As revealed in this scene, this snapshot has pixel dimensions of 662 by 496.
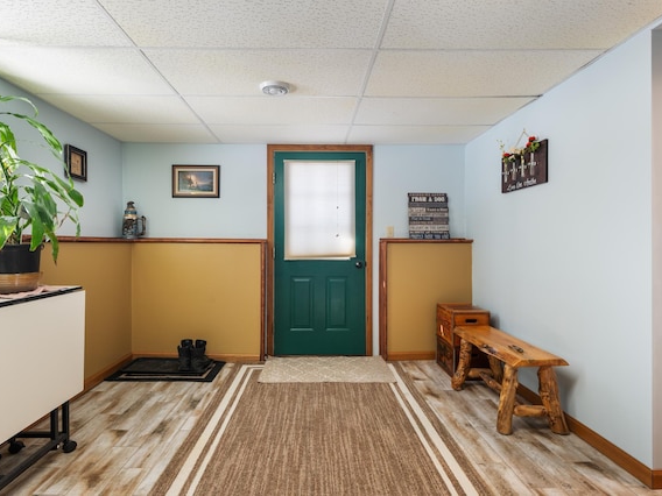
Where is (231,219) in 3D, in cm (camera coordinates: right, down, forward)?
(-105, -30, 400)

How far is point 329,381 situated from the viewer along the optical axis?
330 centimetres

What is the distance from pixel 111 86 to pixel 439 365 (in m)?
3.56

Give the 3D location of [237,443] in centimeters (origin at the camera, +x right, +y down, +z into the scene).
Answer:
(-56, 115, 225)

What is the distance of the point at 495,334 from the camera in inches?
120

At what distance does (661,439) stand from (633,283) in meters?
0.76

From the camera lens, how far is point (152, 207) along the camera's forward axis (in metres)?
3.93

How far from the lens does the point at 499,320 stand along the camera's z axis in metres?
3.42

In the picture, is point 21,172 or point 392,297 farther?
point 392,297

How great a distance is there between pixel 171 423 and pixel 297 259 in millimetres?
1990

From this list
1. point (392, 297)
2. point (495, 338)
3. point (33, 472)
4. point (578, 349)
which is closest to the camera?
point (33, 472)

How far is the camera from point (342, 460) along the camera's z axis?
2.08 metres

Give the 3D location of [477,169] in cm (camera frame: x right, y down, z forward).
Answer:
(143, -77, 383)

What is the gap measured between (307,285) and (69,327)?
7.53 ft

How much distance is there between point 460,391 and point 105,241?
3.22 meters

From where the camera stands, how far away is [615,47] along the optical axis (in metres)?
2.10

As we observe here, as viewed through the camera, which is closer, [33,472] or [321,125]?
[33,472]

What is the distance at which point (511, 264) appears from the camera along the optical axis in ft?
10.6

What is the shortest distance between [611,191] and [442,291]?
2028 mm

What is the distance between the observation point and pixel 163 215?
3941mm

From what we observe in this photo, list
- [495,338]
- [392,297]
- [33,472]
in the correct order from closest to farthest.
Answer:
[33,472] → [495,338] → [392,297]

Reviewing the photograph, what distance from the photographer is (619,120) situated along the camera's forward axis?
2097 millimetres

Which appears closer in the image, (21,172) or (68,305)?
(68,305)
